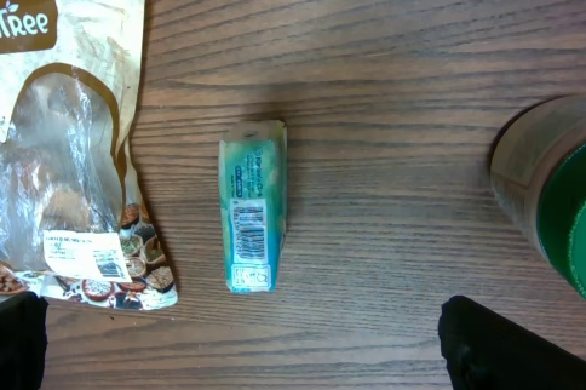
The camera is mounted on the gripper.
Operator: How far should the end effector advance along its axis to be level with the slim teal box at (253, 208), in inches? Leave out the unit.
Robot: 3.2
